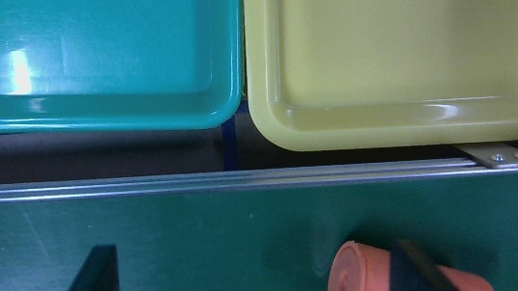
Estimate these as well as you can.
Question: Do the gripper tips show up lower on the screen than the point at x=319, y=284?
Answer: no

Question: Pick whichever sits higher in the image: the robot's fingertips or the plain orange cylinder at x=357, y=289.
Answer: the robot's fingertips

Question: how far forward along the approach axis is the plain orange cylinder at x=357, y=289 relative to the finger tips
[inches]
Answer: 2.6

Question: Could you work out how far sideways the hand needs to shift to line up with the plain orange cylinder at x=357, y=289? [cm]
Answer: 6.1 right

